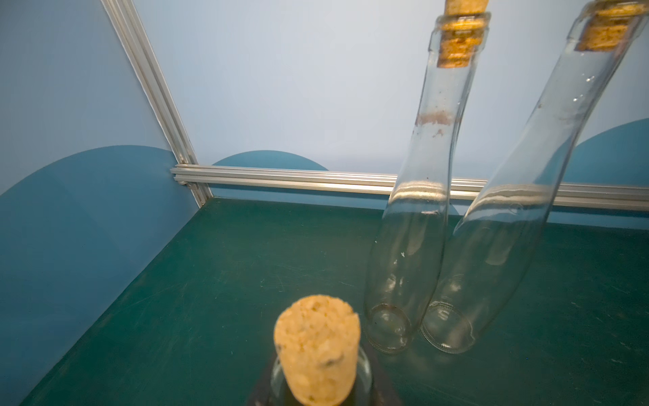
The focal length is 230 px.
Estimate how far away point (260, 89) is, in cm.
44.5
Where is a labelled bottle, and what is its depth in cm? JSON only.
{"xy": [497, 233], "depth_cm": 18.8}
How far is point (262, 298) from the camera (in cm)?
37.2
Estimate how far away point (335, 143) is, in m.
0.48
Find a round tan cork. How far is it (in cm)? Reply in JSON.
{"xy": [316, 337], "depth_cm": 7.5}
